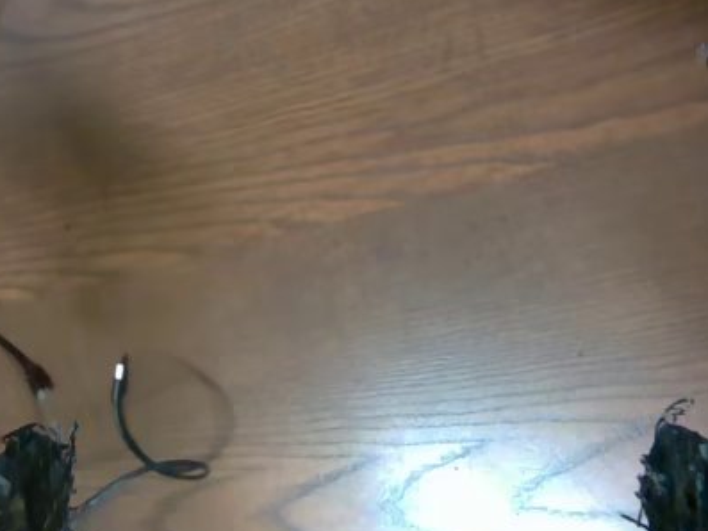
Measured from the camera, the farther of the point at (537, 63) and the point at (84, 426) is the point at (84, 426).
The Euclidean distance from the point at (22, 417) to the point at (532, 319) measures 45.9 centimetres.
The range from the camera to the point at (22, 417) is 52.4 centimetres.
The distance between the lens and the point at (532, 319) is 40.2 centimetres.
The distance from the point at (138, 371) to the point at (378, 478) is 22.2 centimetres.
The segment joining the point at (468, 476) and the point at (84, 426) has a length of 33.4 centimetres.
